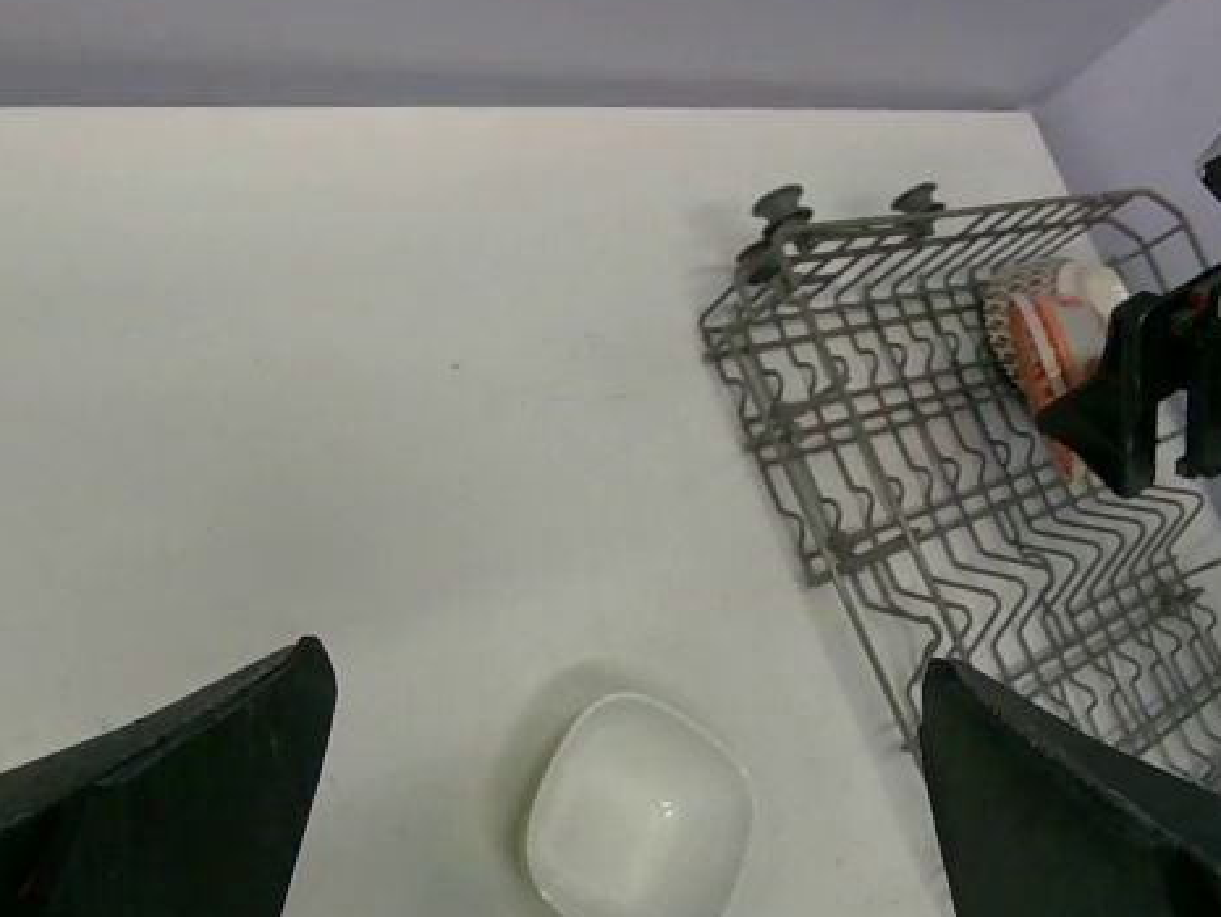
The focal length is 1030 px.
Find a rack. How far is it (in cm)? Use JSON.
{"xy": [1010, 575], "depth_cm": 66.8}
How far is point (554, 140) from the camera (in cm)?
57.5
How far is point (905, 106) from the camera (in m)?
0.793
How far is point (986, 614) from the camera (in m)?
0.645
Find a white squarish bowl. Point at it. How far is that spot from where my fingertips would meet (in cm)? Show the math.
Where the fingertips would meet: pixel (623, 676), depth ~ 14.9 cm
White squarish bowl: pixel (638, 826), depth ~ 47.4 cm
Ahead = object depth - fingertip depth = 47.4 - 14.9 = 32.5 cm
Right of the fingertips ~ -0.6 cm
Down from the fingertips ~ 10.8 cm
Distance = sqrt(ahead**2 + right**2 + down**2) = sqrt(32.5**2 + (-0.6)**2 + 10.8**2) = 34.3 cm
